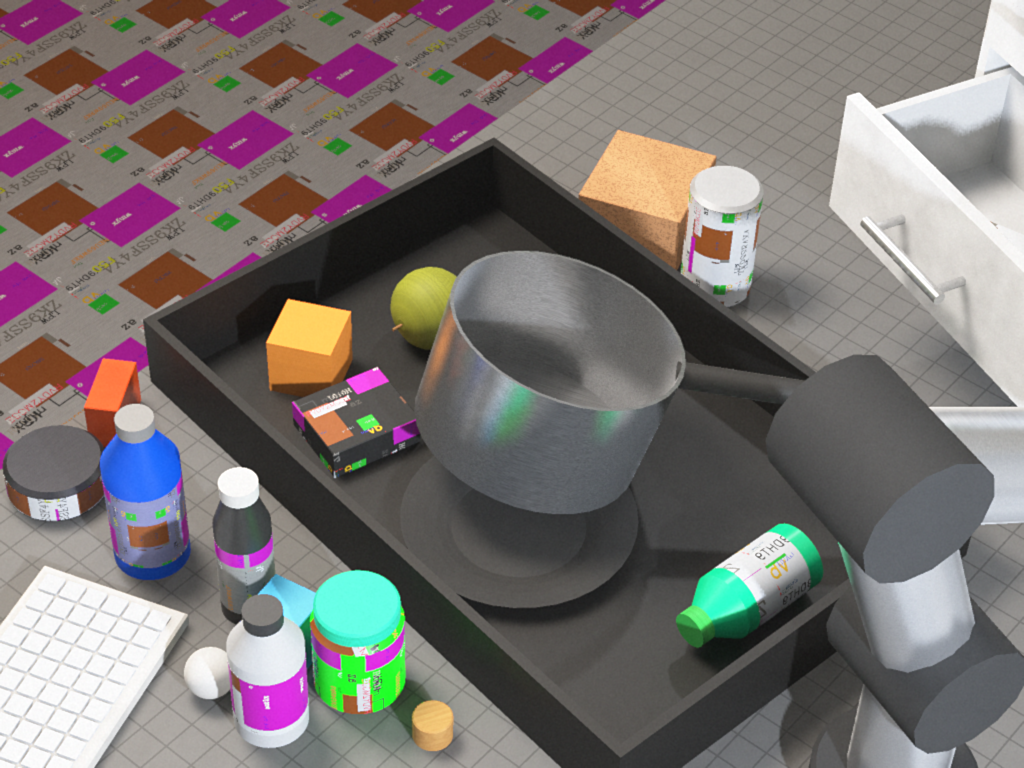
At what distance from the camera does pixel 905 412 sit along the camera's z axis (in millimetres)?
1279

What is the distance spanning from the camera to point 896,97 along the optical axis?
2240 mm

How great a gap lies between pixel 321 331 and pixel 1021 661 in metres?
0.698

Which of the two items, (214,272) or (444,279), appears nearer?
(444,279)

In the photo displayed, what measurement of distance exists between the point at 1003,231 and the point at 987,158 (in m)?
0.145

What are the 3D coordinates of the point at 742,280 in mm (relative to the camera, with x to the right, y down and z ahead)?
(211, -95, 1980)

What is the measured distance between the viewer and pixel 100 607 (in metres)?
1.710

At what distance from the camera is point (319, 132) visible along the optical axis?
10.318 feet

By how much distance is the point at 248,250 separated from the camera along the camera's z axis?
9.693 feet

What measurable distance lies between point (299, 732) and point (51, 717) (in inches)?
7.37

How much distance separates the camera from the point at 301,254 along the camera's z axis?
1.943 metres

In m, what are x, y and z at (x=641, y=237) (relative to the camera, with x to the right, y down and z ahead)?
(0.121, -0.137, 2.018)

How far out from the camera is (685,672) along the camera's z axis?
169.2 centimetres

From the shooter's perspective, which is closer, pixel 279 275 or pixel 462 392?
pixel 462 392

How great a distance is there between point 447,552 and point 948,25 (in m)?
0.937

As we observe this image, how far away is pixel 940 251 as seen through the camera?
1.745 metres

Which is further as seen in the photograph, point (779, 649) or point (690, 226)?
point (690, 226)
